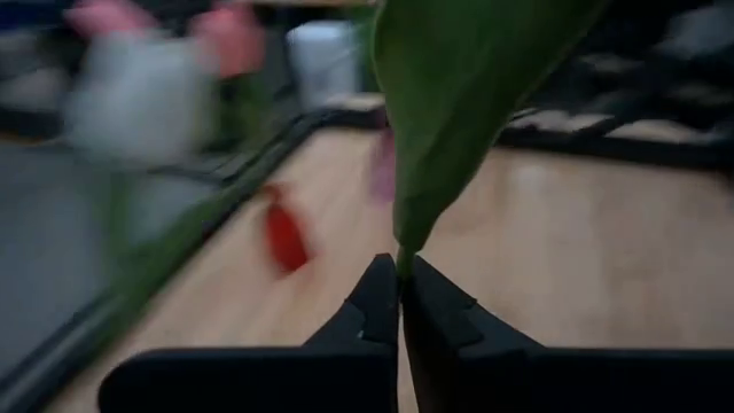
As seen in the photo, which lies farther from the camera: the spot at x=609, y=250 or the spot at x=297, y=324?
the spot at x=609, y=250
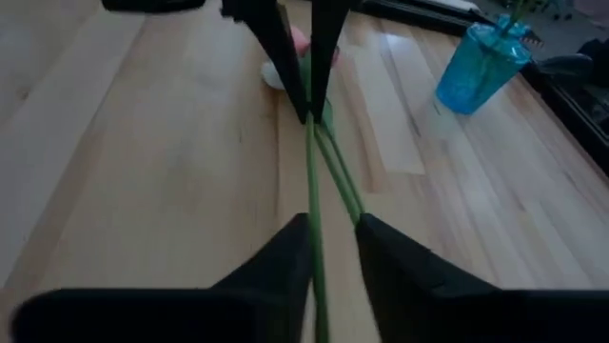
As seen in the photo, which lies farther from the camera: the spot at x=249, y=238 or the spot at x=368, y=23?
the spot at x=368, y=23
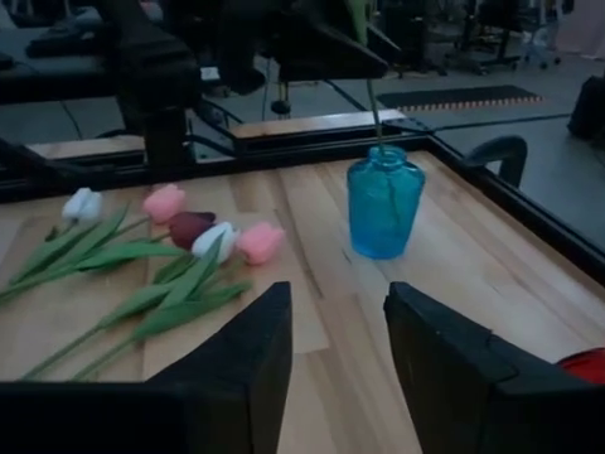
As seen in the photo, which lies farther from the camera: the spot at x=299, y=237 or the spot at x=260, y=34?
the spot at x=299, y=237
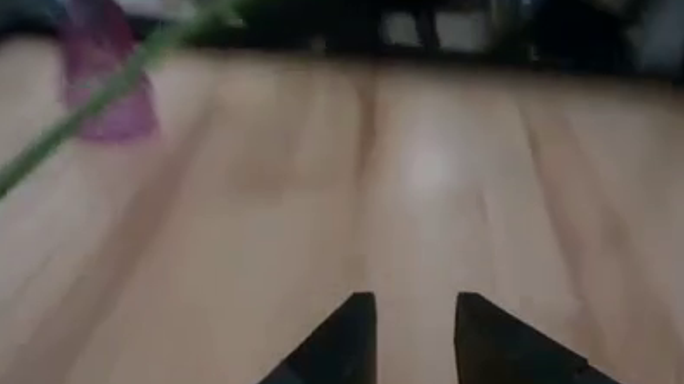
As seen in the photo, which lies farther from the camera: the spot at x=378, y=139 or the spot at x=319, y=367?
the spot at x=378, y=139
